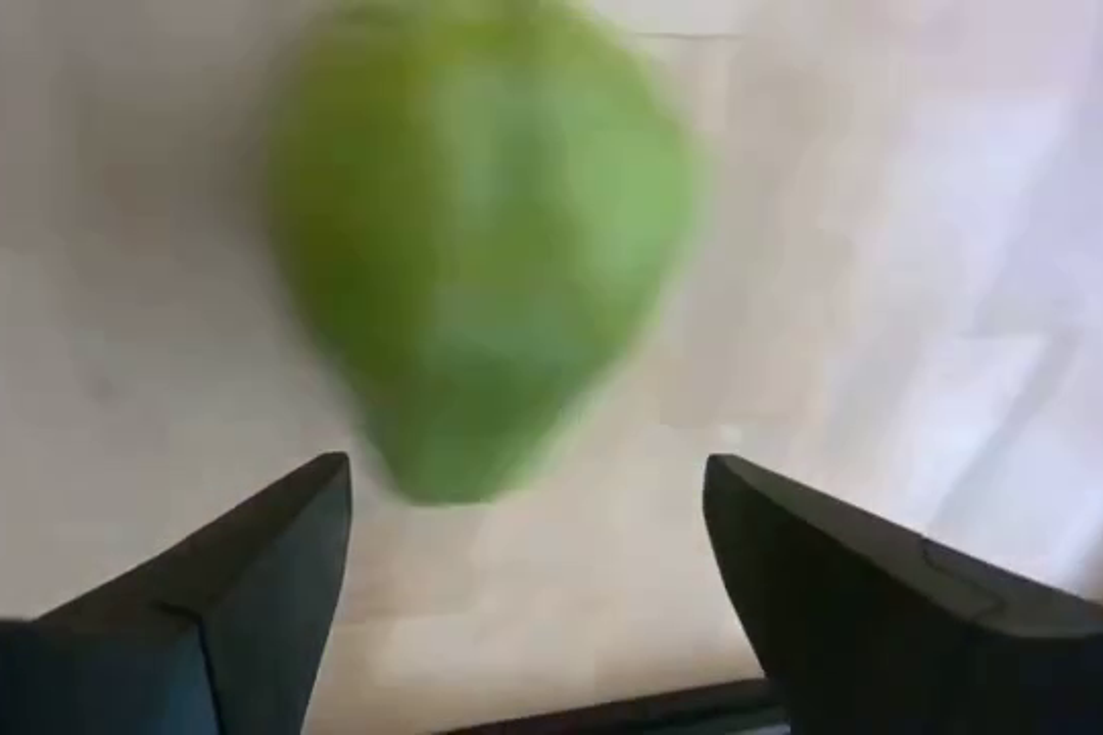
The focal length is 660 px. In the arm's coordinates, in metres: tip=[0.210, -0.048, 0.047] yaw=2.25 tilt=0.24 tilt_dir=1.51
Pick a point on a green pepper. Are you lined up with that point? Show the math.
Green pepper: at (474, 235)
Where the gripper would land: (468, 327)
Gap right in the picture ≈ 0.000 m
Gap up in the picture ≈ 0.023 m
Picture right, in the arm's axes = (cos(yaw), sin(yaw)) = (cos(2.25), sin(2.25)) = (-0.628, 0.778)
Picture up, in the arm's axes = (-sin(yaw), cos(yaw)) = (-0.778, -0.628)
Move = gap right × picture right + gap up × picture up = 0.000 × (-0.628, 0.778) + 0.023 × (-0.778, -0.628) = (-0.018, -0.014) m
Goal = tip + move = (0.210, -0.048) + (-0.018, -0.014) = (0.192, -0.062) m
Length of the move = √((-0.018)² + (-0.014)²) = 0.023 m
Lined up (within 0.02 m)? 0.023 ≥ 0.02, so no
